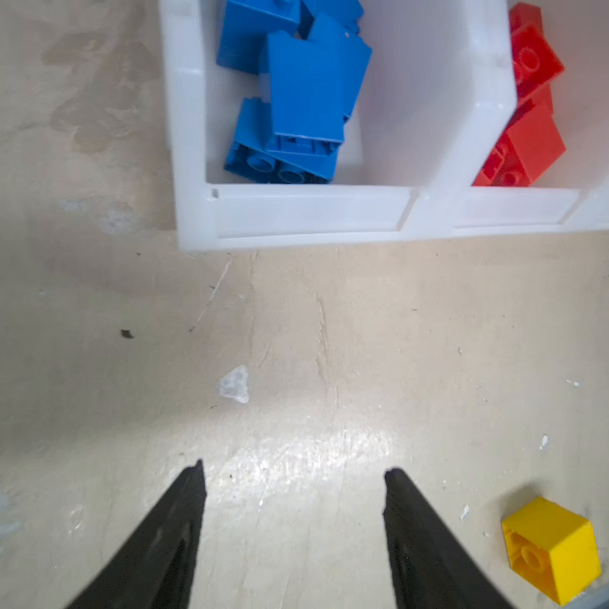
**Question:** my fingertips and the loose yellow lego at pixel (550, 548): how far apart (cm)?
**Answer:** about 19.6 centimeters

